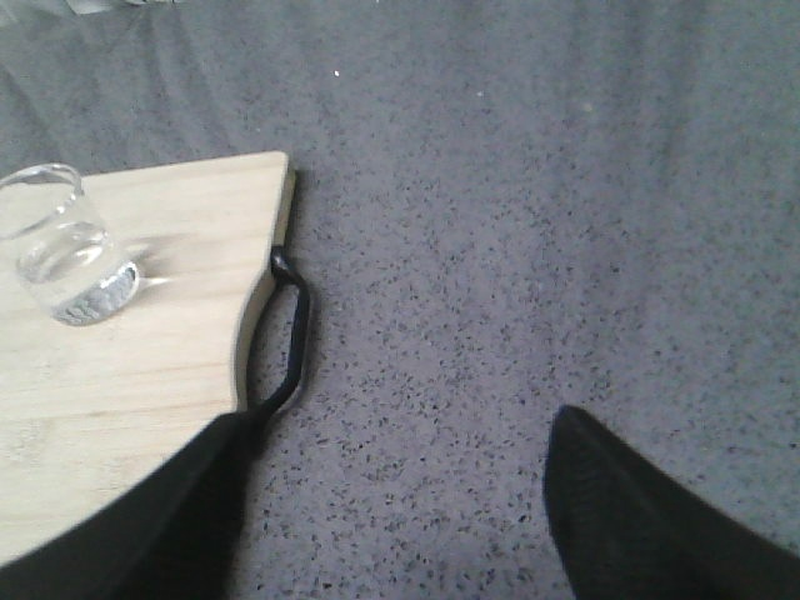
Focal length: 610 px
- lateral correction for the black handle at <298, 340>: Left.
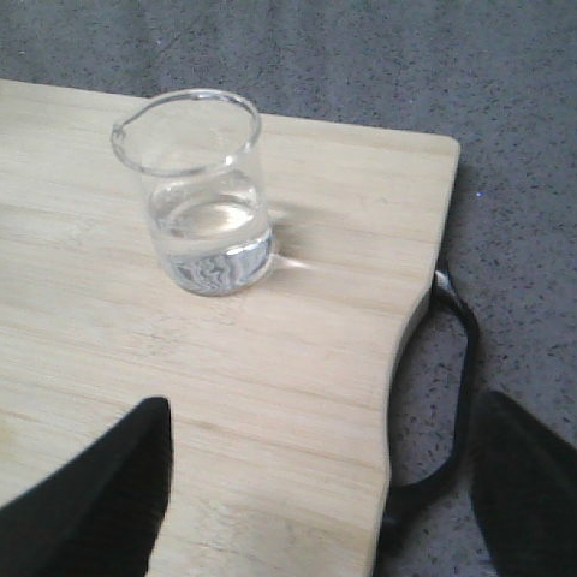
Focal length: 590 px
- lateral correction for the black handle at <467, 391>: Right.
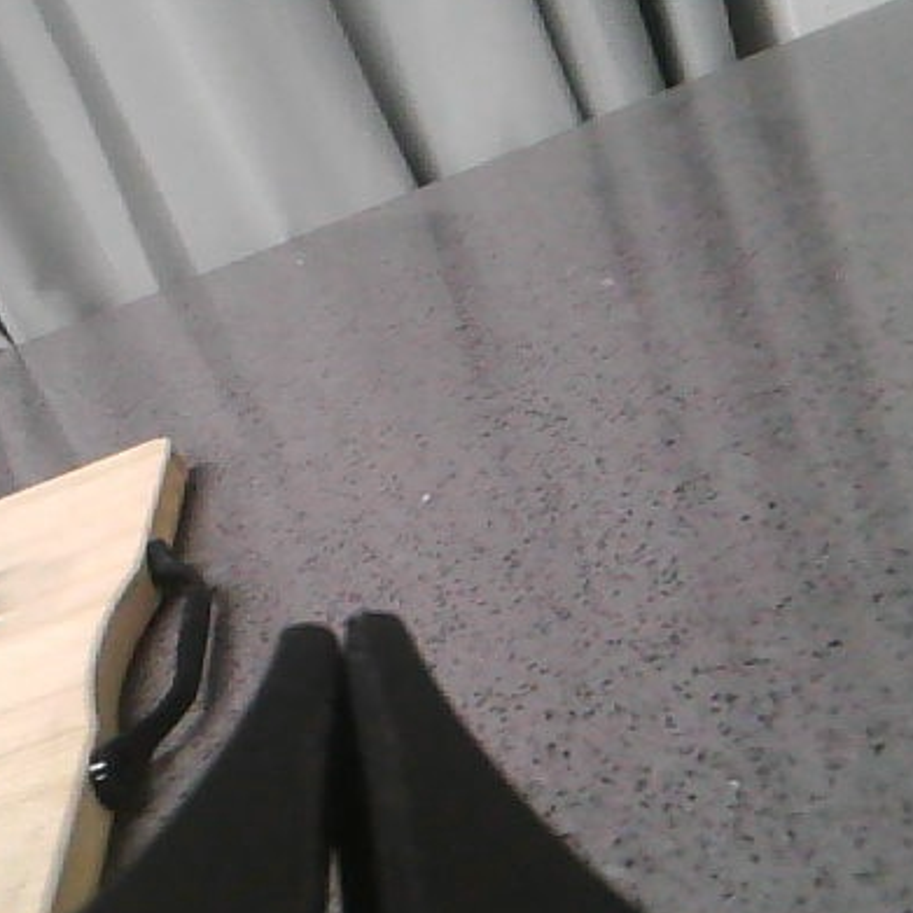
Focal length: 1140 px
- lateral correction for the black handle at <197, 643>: Left.
